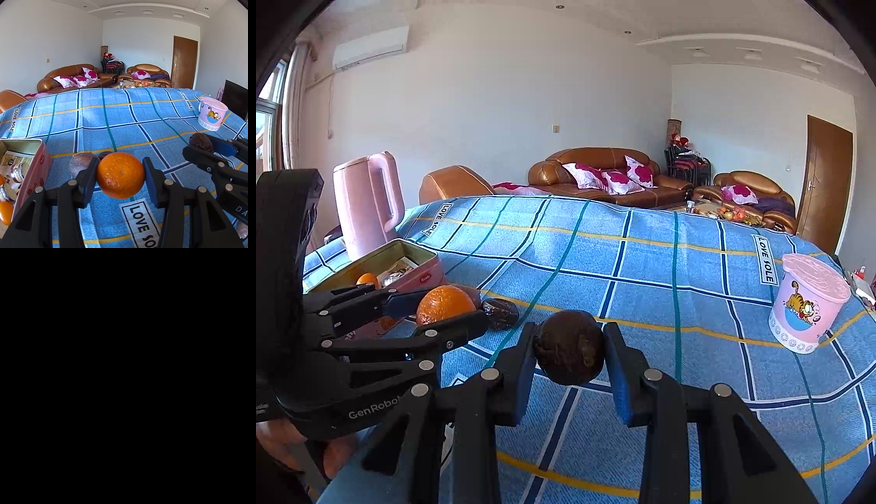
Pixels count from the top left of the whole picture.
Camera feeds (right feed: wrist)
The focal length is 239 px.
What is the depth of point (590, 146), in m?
2.802
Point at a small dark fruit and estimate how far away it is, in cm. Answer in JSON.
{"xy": [501, 312], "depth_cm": 21.0}
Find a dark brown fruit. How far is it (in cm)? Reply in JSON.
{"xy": [570, 352], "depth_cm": 9.8}
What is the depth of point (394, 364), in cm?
7.5
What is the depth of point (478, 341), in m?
0.206
